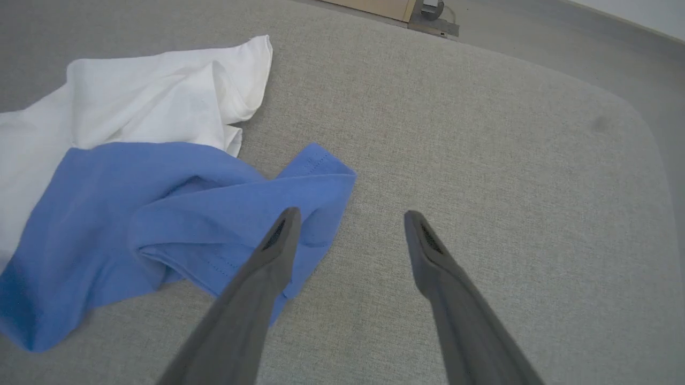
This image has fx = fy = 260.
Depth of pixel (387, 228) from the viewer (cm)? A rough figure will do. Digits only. 21
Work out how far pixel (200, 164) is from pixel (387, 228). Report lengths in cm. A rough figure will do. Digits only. 14
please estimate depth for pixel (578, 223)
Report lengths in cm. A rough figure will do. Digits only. 24
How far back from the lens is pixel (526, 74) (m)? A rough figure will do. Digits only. 0.29
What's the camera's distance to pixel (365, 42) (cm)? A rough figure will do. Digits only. 28
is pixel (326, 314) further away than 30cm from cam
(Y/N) N
